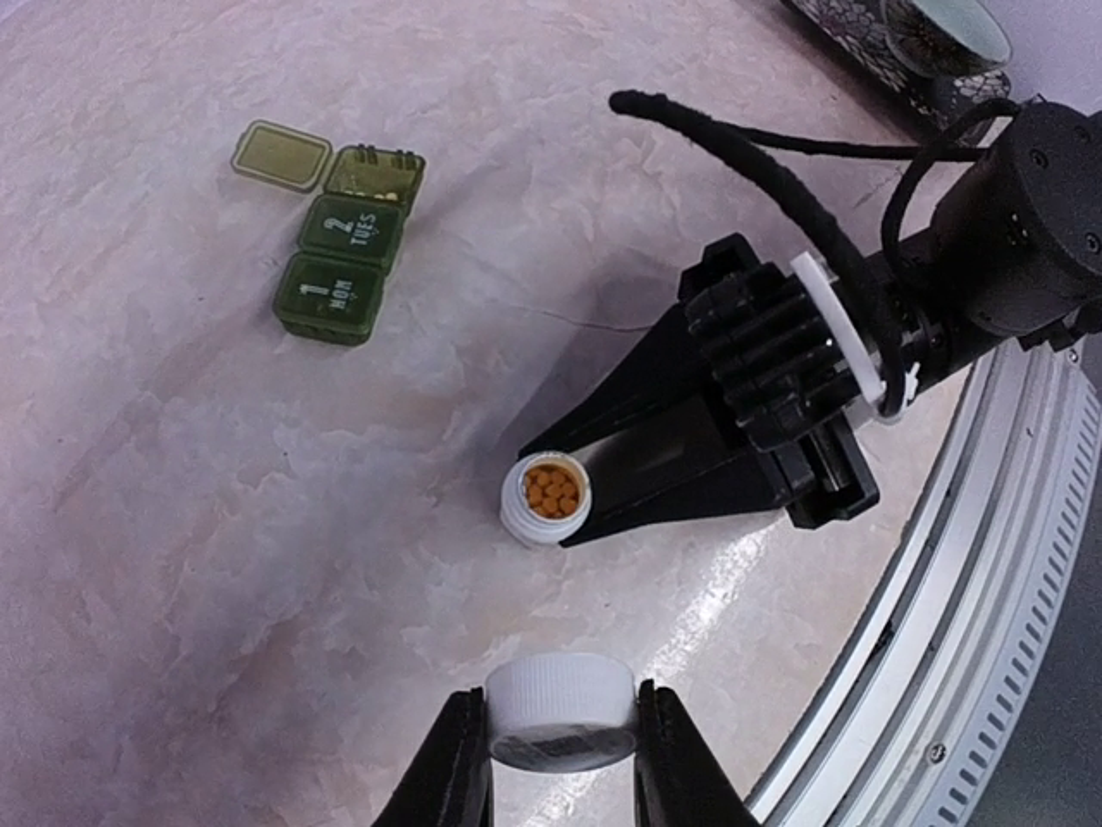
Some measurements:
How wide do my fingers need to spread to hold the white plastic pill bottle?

Around 2.8cm, I'd say.

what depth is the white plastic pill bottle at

It's about 18.0cm away.

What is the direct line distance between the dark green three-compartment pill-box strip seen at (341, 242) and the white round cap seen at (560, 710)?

19.8cm or so.

